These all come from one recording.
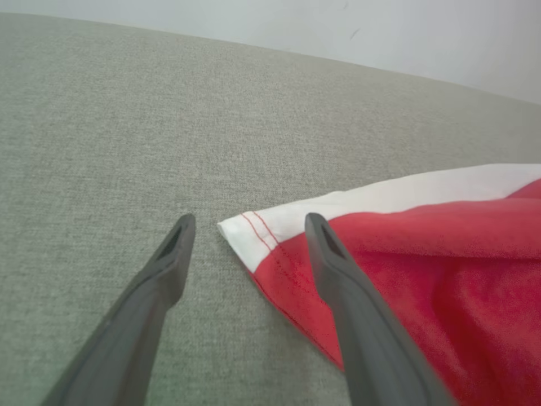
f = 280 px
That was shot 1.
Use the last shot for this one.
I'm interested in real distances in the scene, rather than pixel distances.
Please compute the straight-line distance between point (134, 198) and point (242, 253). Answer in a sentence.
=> The Euclidean distance from point (134, 198) to point (242, 253) measures 0.060 m.
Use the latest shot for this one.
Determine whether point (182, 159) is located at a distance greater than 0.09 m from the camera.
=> yes
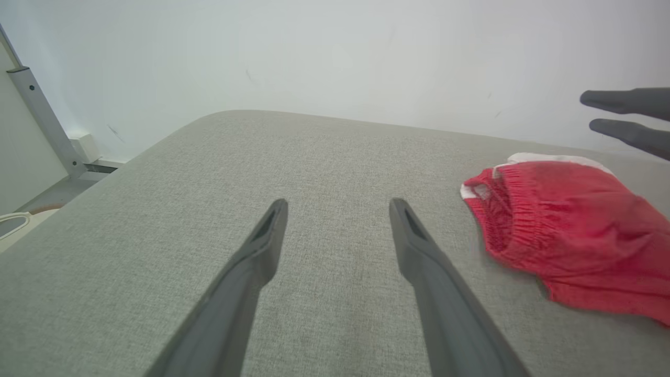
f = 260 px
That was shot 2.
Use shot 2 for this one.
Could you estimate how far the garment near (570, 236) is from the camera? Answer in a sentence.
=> The estimated depth of the garment near (570, 236) from the camera is 0.169 m.
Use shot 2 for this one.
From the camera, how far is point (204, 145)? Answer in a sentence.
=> Point (204, 145) appears at a camera distance of 0.353 m.
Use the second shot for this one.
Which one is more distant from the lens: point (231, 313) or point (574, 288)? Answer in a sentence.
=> Looking at point (231, 313) and point (574, 288), the one further back is point (574, 288).
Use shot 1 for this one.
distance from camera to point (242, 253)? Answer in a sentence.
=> Point (242, 253) sits 0.124 m from the camera.
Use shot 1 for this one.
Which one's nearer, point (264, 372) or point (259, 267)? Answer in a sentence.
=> Checking point (264, 372) against point (259, 267), the one with less depth is point (264, 372).
